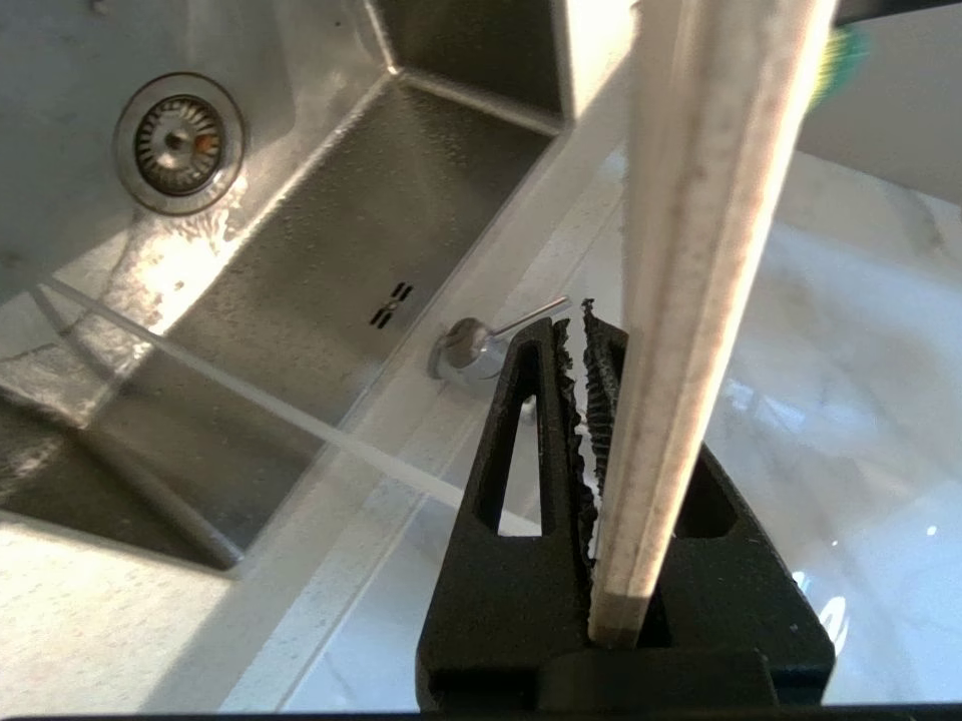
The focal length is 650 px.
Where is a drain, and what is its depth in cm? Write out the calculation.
Location: (180, 136)
Opposite edges: (178, 73), (178, 213)
Size in the image = 213 − 73 = 140 px
Physical size ≈ 11.2 cm
Depth = focal length × physical size / size in the image = 650 × 11.2 / 140 = 52.0 cm
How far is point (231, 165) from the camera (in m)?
0.57
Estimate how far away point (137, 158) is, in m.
0.50
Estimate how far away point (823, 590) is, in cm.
52.5
